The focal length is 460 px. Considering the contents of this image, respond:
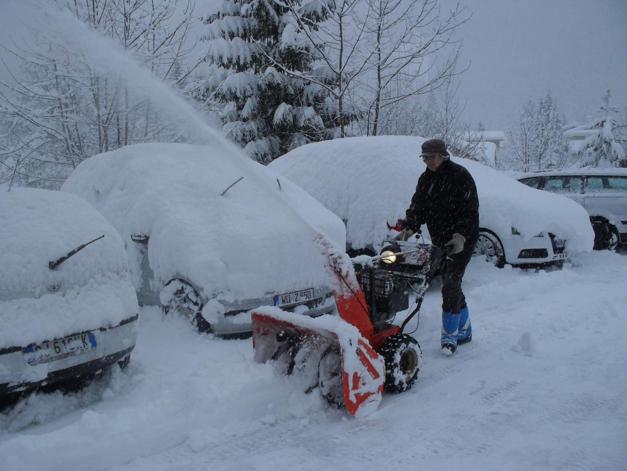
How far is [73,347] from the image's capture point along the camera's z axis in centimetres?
288

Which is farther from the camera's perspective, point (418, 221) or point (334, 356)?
point (418, 221)

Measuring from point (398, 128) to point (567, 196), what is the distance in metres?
8.92

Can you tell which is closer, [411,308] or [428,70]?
[411,308]

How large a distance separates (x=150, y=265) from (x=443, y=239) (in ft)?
8.98

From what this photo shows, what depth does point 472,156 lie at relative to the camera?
18.5m

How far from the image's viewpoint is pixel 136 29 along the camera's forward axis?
9.38 meters

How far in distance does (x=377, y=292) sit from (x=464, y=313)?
53.0 inches

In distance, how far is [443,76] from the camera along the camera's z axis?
12141 millimetres

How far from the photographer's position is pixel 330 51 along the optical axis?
40.4 ft

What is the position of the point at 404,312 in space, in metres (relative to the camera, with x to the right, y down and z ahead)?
(1.06, 0.90, 5.38)

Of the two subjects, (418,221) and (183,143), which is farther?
(183,143)

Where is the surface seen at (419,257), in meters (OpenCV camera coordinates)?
(0.79, 0.16, 3.44)

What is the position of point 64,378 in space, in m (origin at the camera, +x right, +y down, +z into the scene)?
(-1.54, 0.88, 2.85)

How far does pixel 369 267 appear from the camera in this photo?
3320 mm

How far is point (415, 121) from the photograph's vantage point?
58.6 ft

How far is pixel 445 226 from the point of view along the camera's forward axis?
4.15 m

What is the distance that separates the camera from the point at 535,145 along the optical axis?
29.4m

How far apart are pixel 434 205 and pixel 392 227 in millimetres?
1980

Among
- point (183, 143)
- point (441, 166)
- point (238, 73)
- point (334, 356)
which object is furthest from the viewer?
point (238, 73)

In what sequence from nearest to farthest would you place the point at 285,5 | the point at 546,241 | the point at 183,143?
the point at 183,143 → the point at 546,241 → the point at 285,5

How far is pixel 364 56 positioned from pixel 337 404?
34.7ft

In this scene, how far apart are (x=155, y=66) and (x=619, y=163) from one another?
77.8 feet
